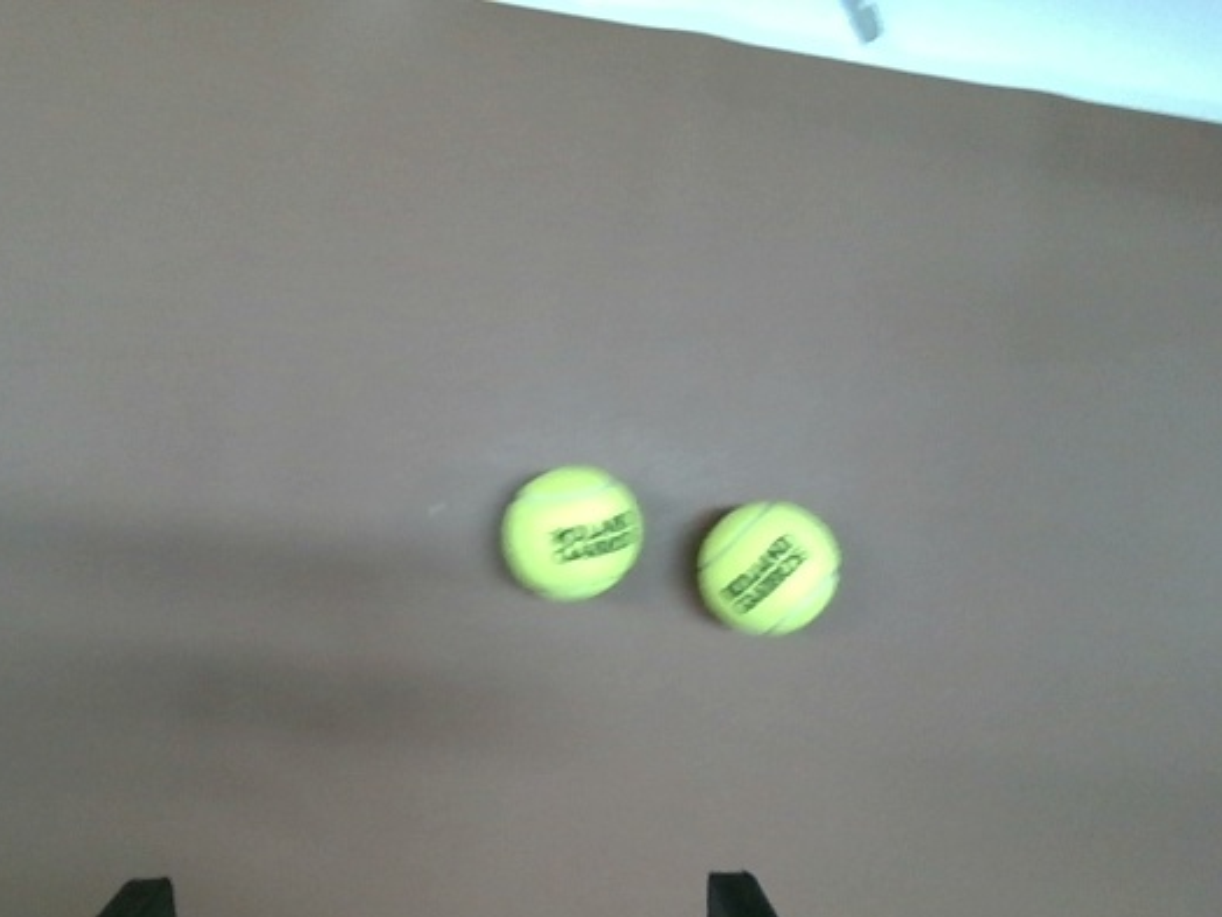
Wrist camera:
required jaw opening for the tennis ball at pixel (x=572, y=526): 0.070 m
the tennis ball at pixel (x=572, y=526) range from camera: 0.439 m
